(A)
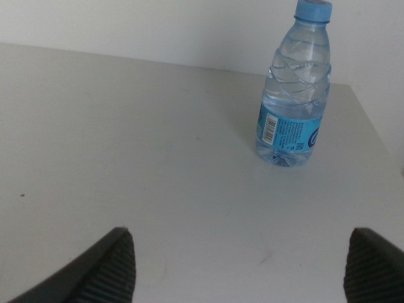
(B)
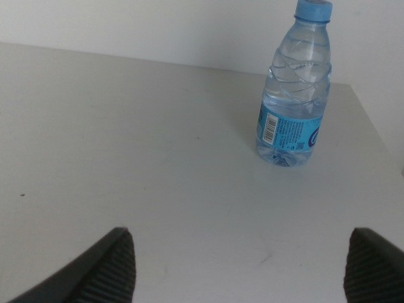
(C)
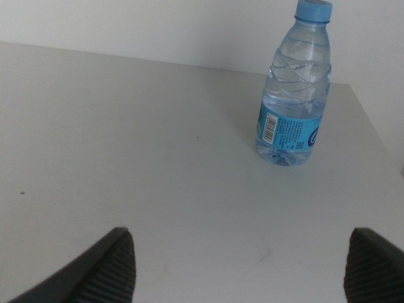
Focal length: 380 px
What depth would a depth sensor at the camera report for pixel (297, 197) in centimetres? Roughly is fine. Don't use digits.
thirty-eight centimetres

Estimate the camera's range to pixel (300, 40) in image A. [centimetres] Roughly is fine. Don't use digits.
thirty-four centimetres

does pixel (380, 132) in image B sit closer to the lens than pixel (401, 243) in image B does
no

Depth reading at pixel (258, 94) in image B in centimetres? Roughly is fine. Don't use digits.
fifty-seven centimetres

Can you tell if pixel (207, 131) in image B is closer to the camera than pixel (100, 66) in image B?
yes

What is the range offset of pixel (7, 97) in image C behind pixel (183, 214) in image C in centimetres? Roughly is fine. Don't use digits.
fourteen centimetres

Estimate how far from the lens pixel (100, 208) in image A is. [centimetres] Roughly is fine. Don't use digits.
thirty-four centimetres

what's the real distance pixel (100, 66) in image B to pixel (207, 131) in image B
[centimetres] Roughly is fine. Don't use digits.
twenty-four centimetres

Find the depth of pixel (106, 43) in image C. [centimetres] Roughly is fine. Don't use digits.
sixty-four centimetres

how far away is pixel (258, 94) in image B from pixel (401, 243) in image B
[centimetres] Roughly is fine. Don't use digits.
thirty-one centimetres

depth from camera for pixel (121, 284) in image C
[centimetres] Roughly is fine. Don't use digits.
eleven centimetres

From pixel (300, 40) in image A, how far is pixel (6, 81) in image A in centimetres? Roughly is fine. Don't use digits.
thirty-nine centimetres

